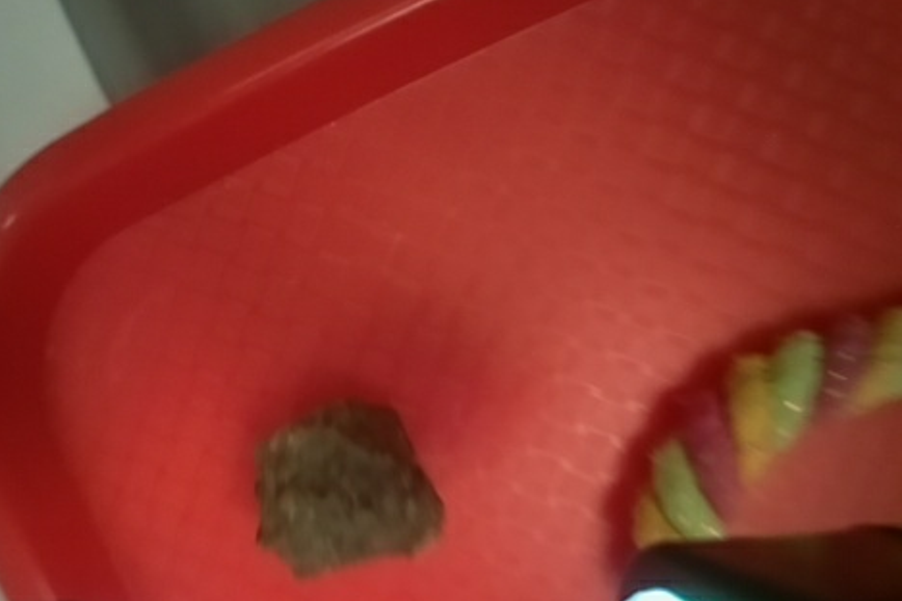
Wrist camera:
Question: Is the rock at (x=347, y=488) small enough across to fit a 0.64 in opening?
Answer: no

Question: How far from the rock at (x=347, y=488) is the red tray at (x=602, y=170) in inches? No need to be exact.
Answer: around 3 in

Question: Looking at this photo, what's the depth of the red tray at (x=602, y=170) in inches? No need to be exact.
Answer: around 5 in

